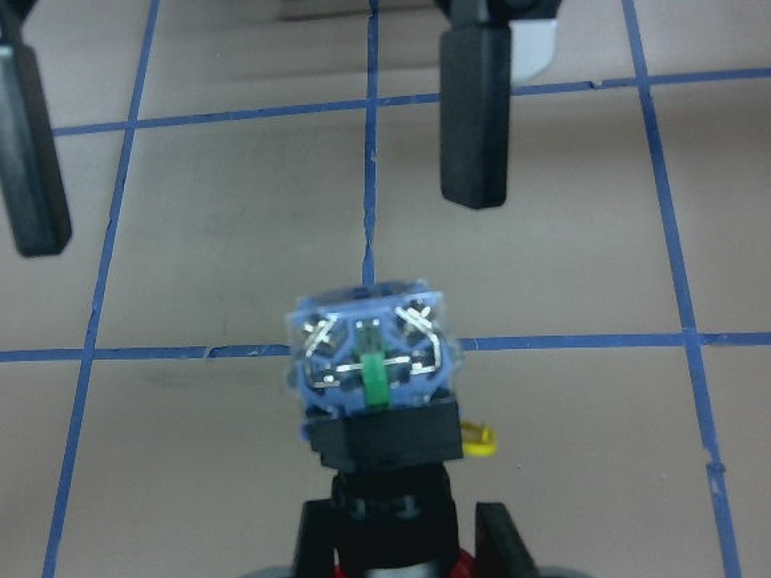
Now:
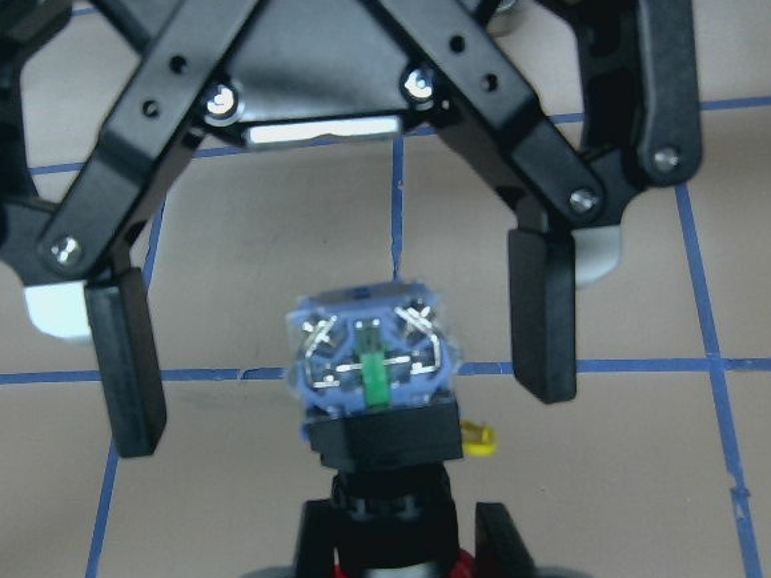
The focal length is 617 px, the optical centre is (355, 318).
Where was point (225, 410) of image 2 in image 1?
[191, 390]
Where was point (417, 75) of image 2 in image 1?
moved
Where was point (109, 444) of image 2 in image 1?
[68, 425]
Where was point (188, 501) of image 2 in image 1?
[153, 485]
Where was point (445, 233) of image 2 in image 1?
[419, 206]
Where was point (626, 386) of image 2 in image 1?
[603, 362]
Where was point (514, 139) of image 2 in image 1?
moved
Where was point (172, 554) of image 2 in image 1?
[136, 540]
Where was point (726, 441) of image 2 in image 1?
[702, 416]
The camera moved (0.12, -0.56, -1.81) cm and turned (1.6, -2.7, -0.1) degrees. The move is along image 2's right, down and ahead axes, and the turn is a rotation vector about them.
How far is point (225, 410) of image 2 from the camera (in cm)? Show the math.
Same point in image 1: (191, 390)
Lens distortion: small
Without the rotation = (191, 390) rotated by (-1.6, 2.7, 0.1) degrees = (221, 406)
Disparity in x = 221 - 225 = -4 px, too small to triangulate
Depth by eye ≈ 52.0 cm
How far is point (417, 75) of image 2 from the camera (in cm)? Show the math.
Same point in image 1: it moved, so can't triangulate
Depth by eye ≈ 11.9 cm
